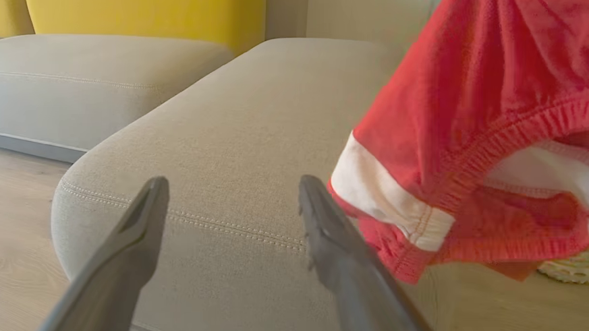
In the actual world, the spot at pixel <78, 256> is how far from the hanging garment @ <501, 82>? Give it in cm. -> 52.4cm
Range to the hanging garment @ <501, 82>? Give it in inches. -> 6.1in
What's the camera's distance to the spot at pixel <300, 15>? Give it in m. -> 1.325m
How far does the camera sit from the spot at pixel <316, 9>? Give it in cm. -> 160.8cm
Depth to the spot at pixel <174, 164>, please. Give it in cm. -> 43.5cm
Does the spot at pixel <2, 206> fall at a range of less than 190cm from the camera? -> yes
